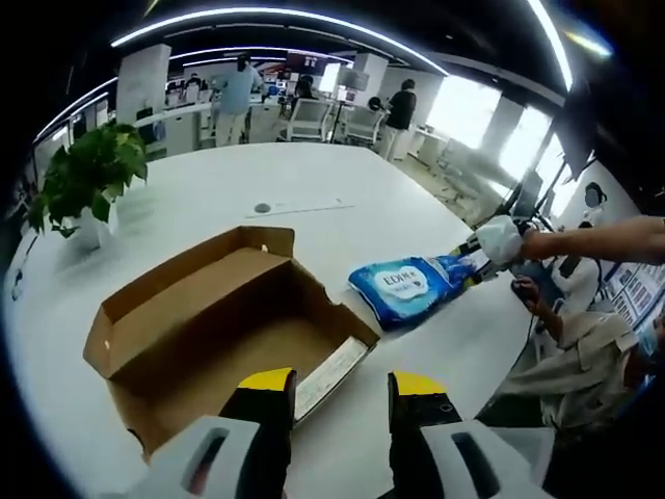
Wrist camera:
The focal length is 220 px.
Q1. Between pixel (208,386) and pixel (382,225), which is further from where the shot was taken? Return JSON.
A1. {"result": "pixel (382,225)"}

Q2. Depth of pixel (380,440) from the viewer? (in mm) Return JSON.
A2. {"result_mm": 220}

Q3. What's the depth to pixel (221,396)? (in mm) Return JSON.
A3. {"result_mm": 211}

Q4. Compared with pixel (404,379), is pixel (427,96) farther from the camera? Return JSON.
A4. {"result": true}

